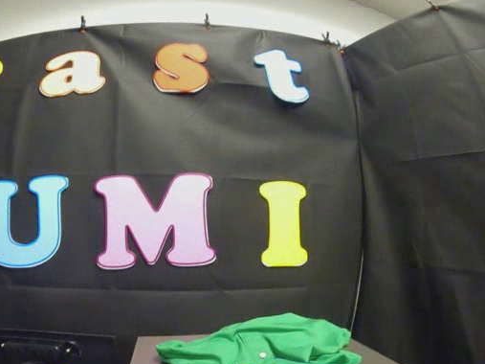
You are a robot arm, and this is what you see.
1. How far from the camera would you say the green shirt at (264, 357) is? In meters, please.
0.362 meters.
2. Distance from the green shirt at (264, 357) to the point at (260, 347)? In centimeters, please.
2.4 centimeters.
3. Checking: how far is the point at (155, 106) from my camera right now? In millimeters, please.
982 millimeters.
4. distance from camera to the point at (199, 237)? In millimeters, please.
905 millimeters.
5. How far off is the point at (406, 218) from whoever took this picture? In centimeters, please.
94.1 centimeters.
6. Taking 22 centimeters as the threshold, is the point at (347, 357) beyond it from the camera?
Yes.
